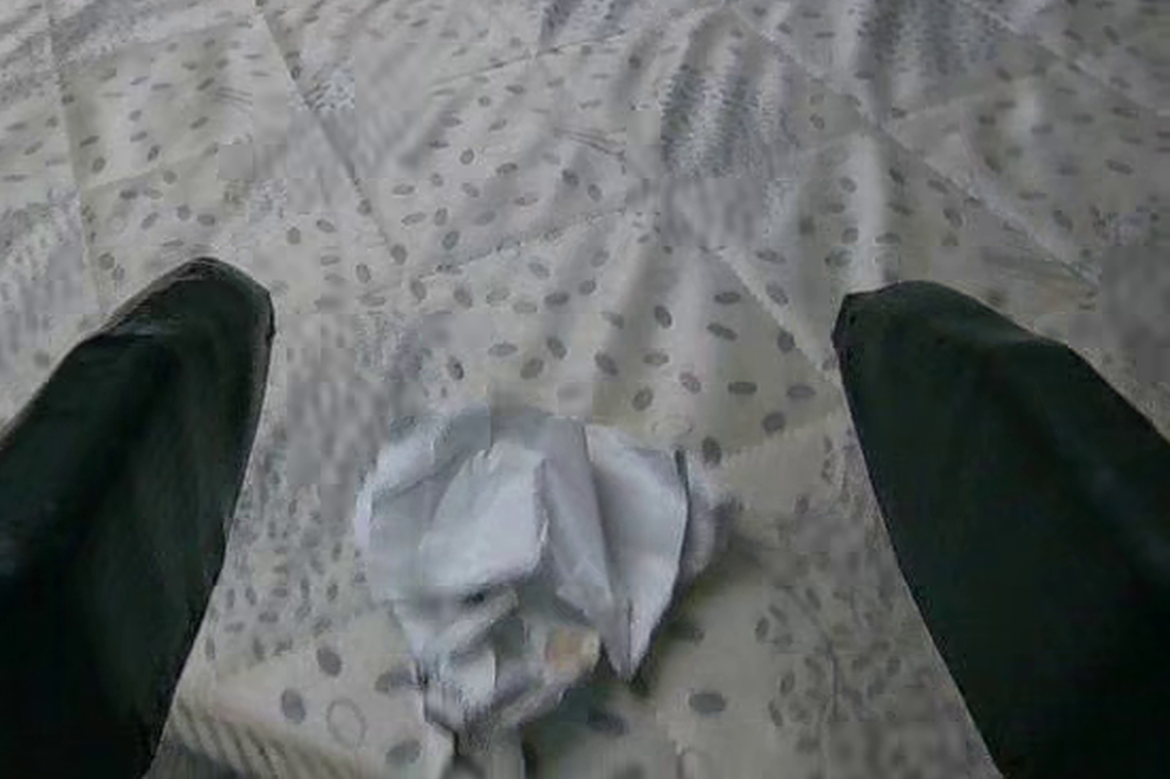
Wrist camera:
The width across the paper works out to 7.4 centimeters.
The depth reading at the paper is 18.4 centimeters.
